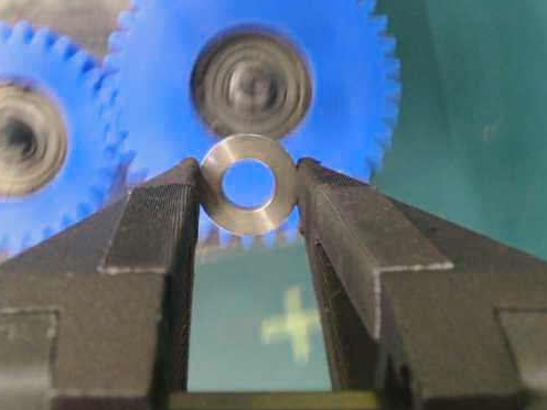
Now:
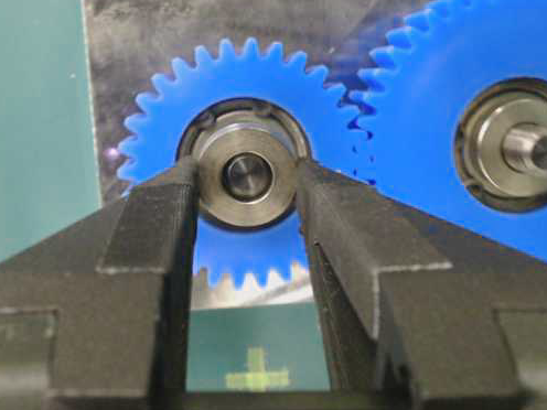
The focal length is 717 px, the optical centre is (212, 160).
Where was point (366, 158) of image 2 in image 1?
[117, 113]
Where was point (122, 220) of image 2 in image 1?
on the gripper
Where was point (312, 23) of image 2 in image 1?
[92, 12]
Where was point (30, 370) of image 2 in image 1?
on the gripper
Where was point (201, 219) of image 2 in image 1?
moved
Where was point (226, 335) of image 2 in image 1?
hidden
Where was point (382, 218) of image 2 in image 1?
on the gripper
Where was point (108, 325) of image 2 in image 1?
on the gripper
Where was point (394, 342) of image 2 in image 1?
on the gripper
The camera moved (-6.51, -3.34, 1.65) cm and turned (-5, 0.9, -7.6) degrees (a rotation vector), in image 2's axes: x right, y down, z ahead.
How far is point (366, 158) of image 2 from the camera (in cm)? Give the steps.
Same point in image 1: (117, 113)
Lens distortion: small
With the camera's turn undone = (117, 113) rotated by (5, -0.9, 7.6) degrees = (116, 37)
Disparity in x = 116 - 366 = -250 px
Pixels from centre = 116 - 212 = -96 px
Depth = (focal length · move right - pixels from centre · move ahead) / disparity = (717 · (-6.51) - (-96) · 1.65) / (-250) = (-4667.67 - (-158.4)) / (-250) = -4509.27 / (-250) = 18.0 cm
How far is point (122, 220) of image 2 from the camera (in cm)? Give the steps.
Same point in image 1: it moves with the camera, so can't triangulate
Depth by eye ≈ 11.1 cm
